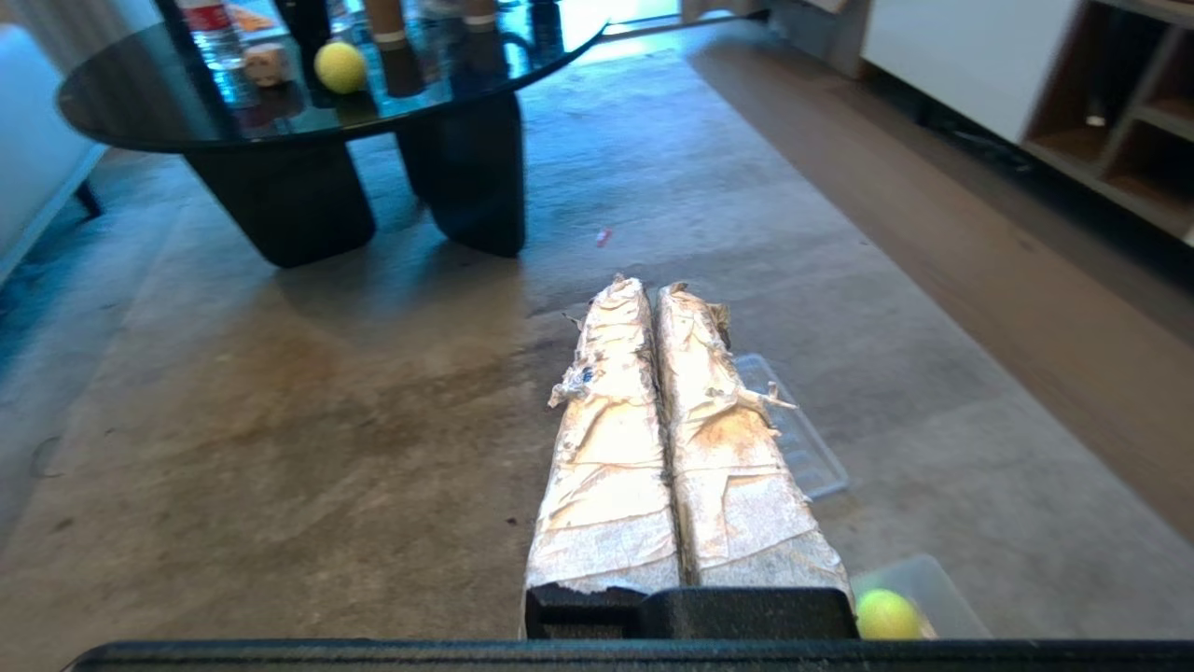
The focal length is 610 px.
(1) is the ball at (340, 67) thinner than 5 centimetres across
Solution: no
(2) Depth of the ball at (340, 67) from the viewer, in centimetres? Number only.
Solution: 82.6
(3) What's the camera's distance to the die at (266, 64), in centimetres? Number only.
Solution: 89.1
